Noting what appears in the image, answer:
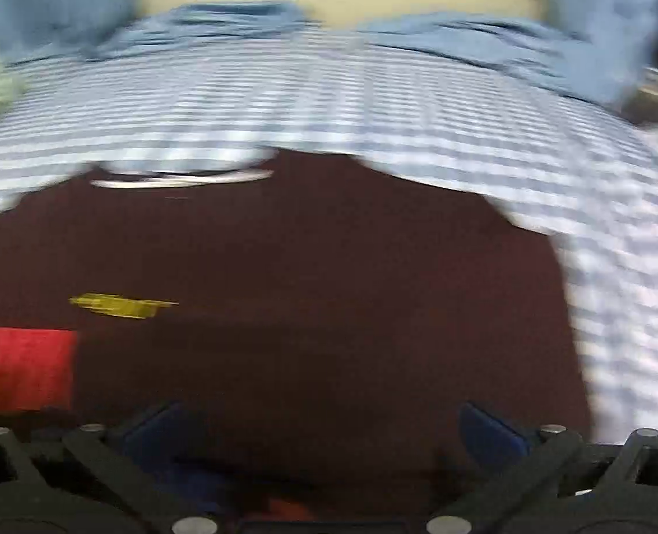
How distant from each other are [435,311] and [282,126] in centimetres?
34.8

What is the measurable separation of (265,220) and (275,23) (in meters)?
0.84

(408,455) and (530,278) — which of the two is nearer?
(408,455)

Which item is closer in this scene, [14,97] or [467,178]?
[467,178]

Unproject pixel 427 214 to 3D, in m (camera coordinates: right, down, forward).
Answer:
(0.084, -0.046, 0.363)

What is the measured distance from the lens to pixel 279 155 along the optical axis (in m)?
0.44

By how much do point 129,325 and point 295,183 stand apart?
0.658 feet

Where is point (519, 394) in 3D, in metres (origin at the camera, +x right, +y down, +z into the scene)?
(0.118, 0.077, 0.241)

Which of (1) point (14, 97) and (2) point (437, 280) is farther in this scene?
(1) point (14, 97)

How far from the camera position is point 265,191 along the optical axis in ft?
1.29

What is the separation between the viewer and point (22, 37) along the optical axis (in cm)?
101.2

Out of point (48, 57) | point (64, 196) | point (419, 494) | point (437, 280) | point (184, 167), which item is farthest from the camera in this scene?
point (48, 57)

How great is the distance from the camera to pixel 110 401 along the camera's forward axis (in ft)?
0.75

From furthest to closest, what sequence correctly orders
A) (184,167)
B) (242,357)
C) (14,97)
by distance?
1. (14,97)
2. (184,167)
3. (242,357)

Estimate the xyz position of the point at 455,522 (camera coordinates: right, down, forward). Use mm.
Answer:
(19, 37, 54)

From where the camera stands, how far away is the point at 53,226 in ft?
1.18

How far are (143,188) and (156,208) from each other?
0.05 meters

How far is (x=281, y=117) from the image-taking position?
557 mm

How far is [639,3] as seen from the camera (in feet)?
1.95

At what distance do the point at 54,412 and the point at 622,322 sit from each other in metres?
0.43

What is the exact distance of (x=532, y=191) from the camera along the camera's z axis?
43.8 centimetres

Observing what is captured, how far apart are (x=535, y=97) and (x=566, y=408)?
64.7 centimetres

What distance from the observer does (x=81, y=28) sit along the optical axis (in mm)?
866
